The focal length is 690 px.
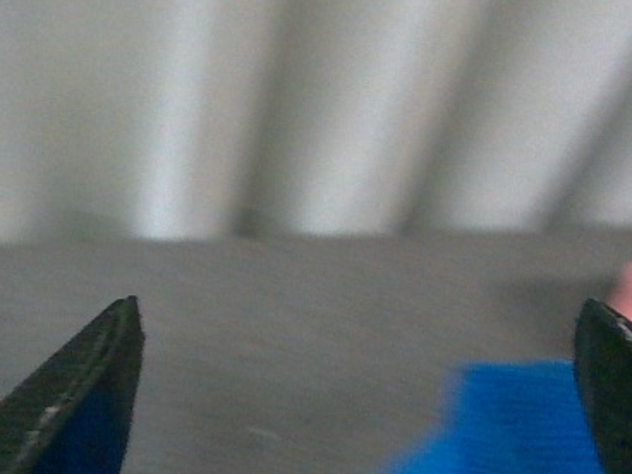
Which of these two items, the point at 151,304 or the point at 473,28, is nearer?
the point at 473,28

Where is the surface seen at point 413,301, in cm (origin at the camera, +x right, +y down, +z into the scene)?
(8.3, 5.4, 59.7)

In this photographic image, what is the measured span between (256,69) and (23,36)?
150 mm

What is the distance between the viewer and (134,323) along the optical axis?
100mm

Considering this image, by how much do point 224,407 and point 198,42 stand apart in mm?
249

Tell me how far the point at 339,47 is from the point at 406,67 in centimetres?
5.3

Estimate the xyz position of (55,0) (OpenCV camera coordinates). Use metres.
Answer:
(-0.160, -0.145, 0.405)

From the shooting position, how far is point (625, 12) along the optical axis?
0.505m

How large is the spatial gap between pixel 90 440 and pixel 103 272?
47.8 cm

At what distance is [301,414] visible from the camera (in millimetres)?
485

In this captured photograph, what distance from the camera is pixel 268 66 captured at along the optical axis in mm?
466

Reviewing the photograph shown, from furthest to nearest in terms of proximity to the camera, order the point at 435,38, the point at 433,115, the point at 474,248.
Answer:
the point at 474,248 → the point at 433,115 → the point at 435,38

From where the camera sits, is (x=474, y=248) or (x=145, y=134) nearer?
(x=145, y=134)

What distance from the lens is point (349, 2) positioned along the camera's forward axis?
0.472 metres

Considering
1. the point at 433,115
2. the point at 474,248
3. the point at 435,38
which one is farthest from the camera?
the point at 474,248

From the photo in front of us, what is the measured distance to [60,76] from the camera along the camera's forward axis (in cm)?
44.6

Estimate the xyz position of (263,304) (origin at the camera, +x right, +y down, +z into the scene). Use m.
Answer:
(-0.042, 0.054, 0.555)

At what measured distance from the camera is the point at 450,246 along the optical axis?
66.8cm

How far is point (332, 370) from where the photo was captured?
0.521 metres

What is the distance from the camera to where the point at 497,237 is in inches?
27.32

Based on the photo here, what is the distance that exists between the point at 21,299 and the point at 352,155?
0.911 feet

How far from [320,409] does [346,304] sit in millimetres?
108

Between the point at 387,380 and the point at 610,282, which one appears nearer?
the point at 387,380
